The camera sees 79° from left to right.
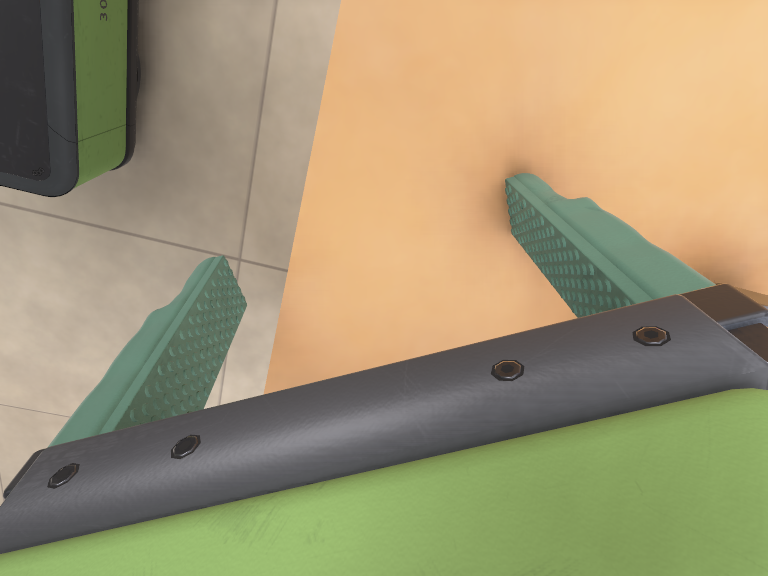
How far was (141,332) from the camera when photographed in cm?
13.9

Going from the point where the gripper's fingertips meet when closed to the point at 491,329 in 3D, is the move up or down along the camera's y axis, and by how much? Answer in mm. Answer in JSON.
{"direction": "down", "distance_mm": 35}

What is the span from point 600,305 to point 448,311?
0.317ft

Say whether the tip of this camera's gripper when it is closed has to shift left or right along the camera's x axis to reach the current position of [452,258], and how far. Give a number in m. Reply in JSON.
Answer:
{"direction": "right", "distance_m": 0.034}

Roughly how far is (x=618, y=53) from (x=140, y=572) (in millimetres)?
184

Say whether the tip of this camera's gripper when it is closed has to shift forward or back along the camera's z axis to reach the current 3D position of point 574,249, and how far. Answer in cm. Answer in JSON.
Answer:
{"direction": "back", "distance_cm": 6.7}

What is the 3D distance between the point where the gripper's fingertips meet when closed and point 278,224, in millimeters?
882

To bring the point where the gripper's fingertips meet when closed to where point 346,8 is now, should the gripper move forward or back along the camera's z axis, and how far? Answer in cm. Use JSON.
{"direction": "back", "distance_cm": 3.6}

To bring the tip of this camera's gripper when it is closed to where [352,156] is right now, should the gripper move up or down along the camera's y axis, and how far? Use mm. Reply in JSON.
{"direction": "up", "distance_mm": 31}

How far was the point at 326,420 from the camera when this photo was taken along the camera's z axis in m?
0.069

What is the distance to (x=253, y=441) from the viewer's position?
6.9cm

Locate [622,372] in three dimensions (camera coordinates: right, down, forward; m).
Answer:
(0.032, 0.011, 0.062)

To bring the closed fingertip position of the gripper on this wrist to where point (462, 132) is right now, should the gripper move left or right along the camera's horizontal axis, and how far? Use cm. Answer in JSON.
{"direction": "right", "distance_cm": 3.4}

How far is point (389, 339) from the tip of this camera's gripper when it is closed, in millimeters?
48

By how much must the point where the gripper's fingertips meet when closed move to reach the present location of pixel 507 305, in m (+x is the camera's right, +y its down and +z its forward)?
(0.059, 0.025, 0.017)

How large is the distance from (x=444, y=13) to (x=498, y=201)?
0.219ft

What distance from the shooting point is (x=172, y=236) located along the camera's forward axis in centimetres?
104.0

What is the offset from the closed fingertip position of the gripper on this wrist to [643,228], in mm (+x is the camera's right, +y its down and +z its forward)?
(109, -7, 1)

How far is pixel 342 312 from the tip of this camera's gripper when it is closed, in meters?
0.035

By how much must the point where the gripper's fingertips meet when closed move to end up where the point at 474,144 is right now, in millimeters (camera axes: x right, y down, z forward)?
(39, -35, -16)
